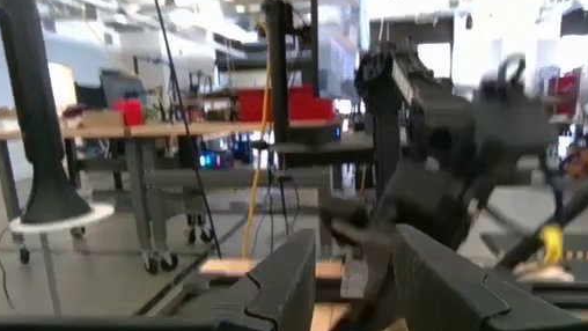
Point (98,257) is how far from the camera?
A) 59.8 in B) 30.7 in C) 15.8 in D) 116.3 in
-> D) 116.3 in
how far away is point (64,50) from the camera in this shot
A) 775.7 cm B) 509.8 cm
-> B) 509.8 cm
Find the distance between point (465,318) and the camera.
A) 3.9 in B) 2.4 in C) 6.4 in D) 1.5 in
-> B) 2.4 in
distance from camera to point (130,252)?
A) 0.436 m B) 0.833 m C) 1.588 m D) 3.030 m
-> D) 3.030 m
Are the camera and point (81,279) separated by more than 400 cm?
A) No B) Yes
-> A) No
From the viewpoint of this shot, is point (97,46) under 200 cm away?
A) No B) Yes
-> A) No
